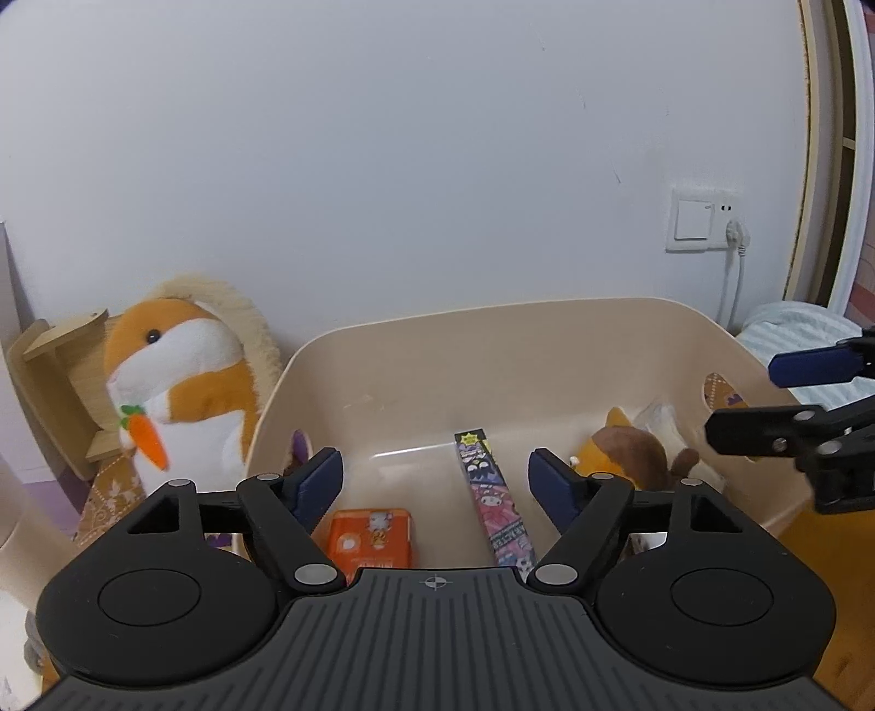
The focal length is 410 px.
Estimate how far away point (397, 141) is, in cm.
33.4
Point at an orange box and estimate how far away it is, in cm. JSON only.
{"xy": [372, 538], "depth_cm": 22.5}
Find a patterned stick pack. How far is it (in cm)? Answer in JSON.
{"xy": [491, 502], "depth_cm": 25.6}
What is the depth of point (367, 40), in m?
0.275
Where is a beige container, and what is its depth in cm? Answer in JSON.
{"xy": [547, 327], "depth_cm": 29.4}
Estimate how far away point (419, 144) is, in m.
0.340
